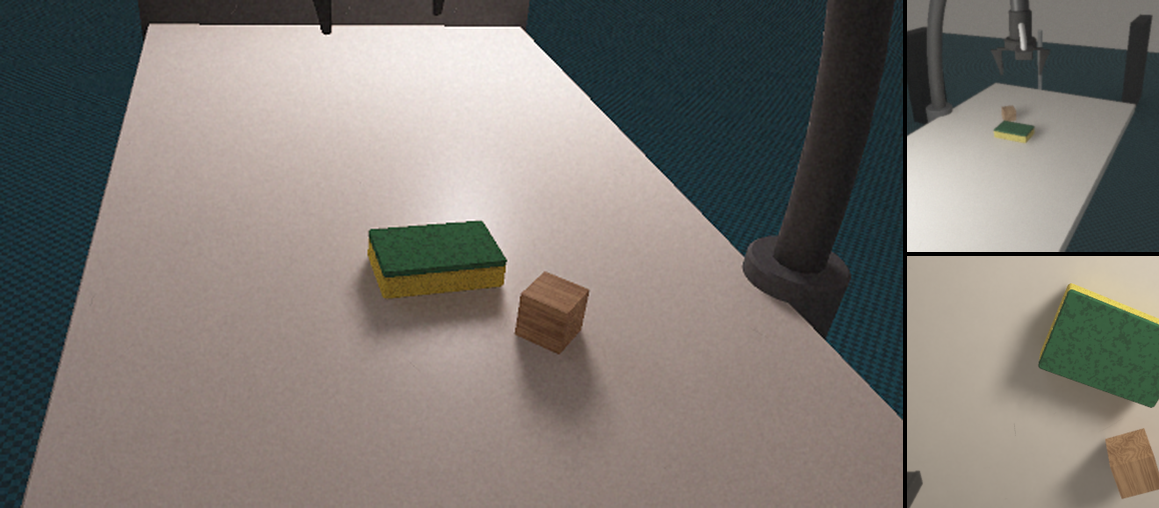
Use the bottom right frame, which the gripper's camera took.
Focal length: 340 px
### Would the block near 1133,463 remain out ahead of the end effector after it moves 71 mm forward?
yep

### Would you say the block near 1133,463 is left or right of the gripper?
The block near 1133,463 lies to the gripper's right.

